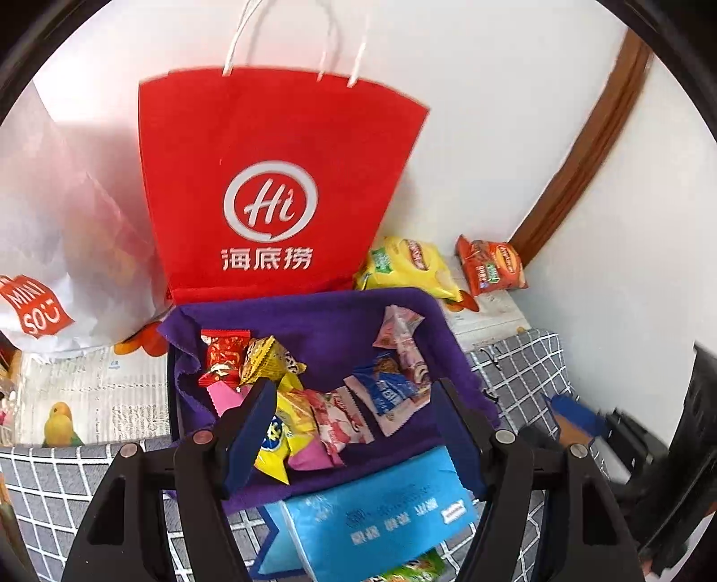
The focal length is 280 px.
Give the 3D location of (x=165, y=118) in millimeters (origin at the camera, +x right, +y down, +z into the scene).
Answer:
(-132, -135, 122)

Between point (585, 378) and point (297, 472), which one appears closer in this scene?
point (297, 472)

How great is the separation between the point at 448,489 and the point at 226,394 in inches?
8.14

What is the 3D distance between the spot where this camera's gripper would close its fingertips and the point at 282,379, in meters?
0.132

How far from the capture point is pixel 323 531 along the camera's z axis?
0.152 metres

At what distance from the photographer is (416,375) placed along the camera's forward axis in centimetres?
30.1

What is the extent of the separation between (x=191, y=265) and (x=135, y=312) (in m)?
0.094

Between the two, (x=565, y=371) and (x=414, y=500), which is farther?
(x=565, y=371)

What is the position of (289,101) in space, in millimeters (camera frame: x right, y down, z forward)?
(-46, -149, 150)

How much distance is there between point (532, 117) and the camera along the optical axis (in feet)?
0.991

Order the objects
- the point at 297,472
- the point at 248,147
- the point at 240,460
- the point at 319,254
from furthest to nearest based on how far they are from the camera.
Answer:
the point at 319,254 > the point at 297,472 > the point at 248,147 > the point at 240,460

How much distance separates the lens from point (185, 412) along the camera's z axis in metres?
0.211

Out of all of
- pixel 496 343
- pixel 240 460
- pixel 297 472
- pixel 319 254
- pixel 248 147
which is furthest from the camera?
pixel 496 343

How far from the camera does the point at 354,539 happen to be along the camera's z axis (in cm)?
15.2

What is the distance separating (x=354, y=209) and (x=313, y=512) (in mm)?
261

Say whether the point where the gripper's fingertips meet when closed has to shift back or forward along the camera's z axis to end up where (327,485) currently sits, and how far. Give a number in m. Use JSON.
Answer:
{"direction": "forward", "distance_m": 0.059}

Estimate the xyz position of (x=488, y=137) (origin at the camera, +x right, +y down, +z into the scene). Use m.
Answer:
(0.210, -0.272, 0.331)

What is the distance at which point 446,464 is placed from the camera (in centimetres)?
21.0

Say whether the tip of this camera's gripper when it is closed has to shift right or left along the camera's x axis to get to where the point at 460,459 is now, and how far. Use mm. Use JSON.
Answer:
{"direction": "right", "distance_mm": 36}

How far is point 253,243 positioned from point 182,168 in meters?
0.105

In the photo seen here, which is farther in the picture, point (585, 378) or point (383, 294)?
point (585, 378)

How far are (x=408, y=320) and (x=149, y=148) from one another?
1.107ft

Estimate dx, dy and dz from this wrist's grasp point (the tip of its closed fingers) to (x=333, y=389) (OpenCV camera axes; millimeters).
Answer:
(-22, 50, 159)

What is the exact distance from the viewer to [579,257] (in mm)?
450

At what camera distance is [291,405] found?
21.0 centimetres

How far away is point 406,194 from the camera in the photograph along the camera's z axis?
0.391m

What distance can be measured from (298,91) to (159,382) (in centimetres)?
30.3
